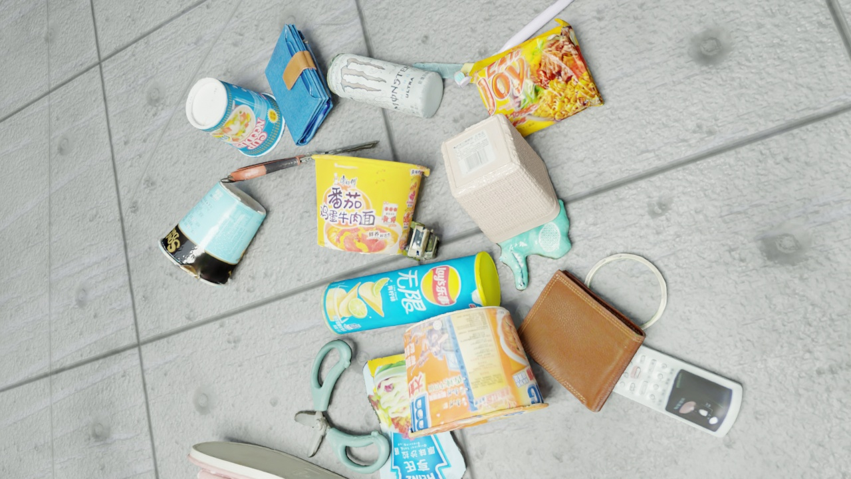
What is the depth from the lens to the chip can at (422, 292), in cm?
73.4
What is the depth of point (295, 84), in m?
0.818
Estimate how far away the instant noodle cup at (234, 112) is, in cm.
85.2
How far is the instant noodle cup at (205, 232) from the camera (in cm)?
85.2
